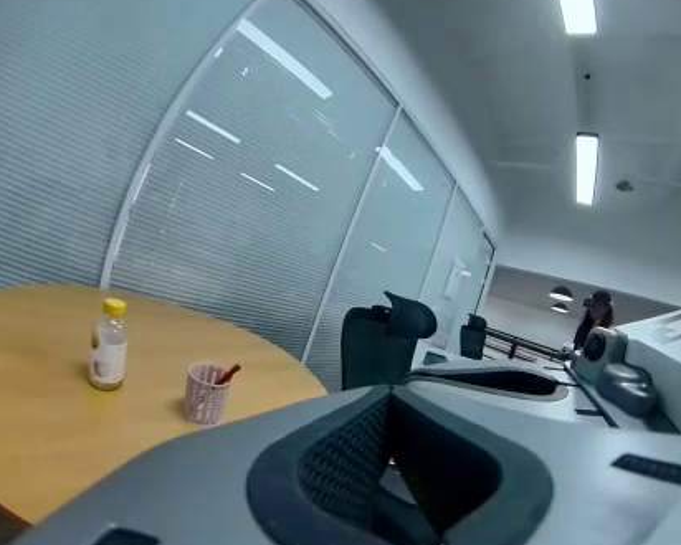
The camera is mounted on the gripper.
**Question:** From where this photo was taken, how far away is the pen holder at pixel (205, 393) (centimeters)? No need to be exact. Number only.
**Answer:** 43

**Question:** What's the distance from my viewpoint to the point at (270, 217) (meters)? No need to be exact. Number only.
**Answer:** 1.26

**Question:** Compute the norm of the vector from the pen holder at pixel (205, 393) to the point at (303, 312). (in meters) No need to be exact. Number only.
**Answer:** 1.10

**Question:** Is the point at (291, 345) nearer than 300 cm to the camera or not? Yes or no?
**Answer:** Yes.

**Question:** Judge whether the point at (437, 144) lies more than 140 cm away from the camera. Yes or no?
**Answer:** Yes.

